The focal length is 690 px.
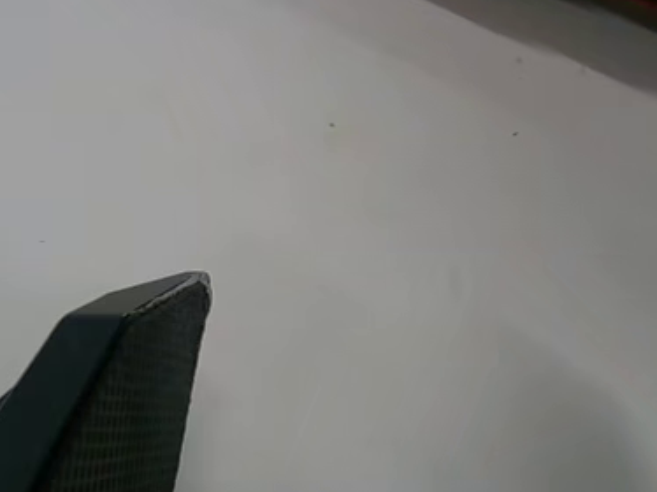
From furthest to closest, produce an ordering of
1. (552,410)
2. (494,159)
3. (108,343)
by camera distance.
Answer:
(494,159)
(552,410)
(108,343)

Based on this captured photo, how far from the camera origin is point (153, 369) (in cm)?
8.1

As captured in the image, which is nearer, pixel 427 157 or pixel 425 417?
pixel 425 417

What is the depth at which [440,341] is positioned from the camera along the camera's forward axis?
0.14 m

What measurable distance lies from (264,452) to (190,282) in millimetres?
42

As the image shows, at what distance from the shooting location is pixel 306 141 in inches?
6.70

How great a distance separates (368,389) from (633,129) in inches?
3.82

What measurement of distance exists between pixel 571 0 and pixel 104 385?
186 mm

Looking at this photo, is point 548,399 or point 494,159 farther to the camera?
point 494,159

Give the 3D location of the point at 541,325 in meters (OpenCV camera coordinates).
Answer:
(0.042, 0.016, 0.134)

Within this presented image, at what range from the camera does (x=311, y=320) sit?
139mm

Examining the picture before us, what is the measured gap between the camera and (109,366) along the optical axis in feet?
0.23

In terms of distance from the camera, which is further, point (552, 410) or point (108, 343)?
point (552, 410)

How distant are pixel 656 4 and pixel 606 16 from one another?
16 mm

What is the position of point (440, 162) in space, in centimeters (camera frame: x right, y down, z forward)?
(2.7, -2.0, 16.5)

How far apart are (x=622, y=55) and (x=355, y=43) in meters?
0.07

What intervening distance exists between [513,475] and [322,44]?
128 mm

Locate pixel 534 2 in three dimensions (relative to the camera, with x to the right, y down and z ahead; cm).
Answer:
(6.2, -7.4, 20.2)

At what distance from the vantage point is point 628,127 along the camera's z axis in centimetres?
16.9

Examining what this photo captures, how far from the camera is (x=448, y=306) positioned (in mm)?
139

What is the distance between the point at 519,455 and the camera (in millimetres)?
119

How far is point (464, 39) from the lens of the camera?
19.4 cm

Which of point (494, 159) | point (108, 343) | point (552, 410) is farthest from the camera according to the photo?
point (494, 159)
